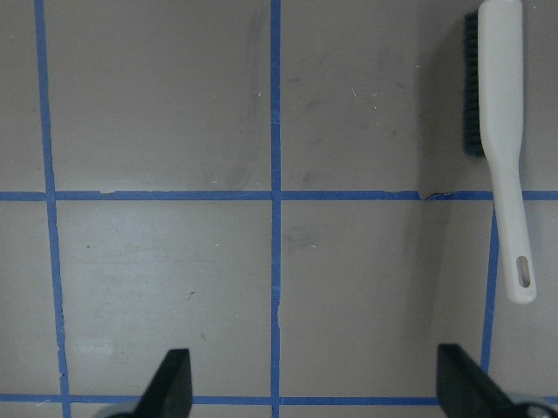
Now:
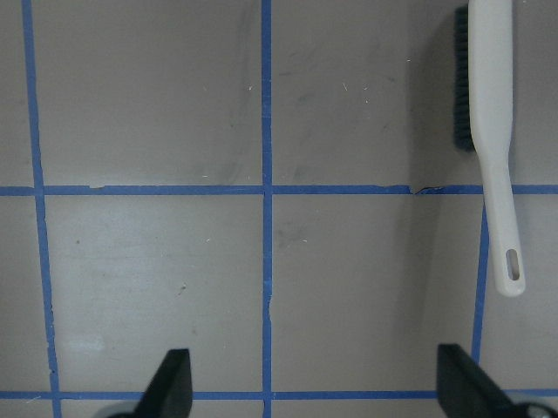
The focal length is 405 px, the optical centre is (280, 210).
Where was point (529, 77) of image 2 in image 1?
[540, 82]
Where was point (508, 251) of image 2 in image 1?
[519, 258]
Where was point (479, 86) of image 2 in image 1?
[489, 92]
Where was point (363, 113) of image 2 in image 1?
[372, 119]
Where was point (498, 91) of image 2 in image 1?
[508, 97]
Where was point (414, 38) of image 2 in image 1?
[423, 44]
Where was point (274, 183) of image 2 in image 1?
[283, 188]
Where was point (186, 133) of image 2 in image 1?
[195, 139]
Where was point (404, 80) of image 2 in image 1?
[413, 86]
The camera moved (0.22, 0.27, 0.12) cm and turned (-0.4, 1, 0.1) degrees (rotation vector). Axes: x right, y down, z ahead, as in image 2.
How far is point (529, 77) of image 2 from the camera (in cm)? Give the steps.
In image 1: (540, 82)
Lens distortion: small
With the camera's turn undone = (540, 82) rotated by (0.4, -1, -0.1) degrees = (530, 80)
Shift in y = 80 − 77 = 3 px, too small to triangulate
Depth by eye ≈ 41.8 cm
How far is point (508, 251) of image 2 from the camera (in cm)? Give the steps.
In image 1: (519, 258)
Lens distortion: small
With the camera's turn undone = (519, 258) rotated by (0.4, -1, -0.1) degrees = (509, 254)
Shift in y = 254 − 251 = 3 px, too small to triangulate
Depth by eye ≈ 36.3 cm
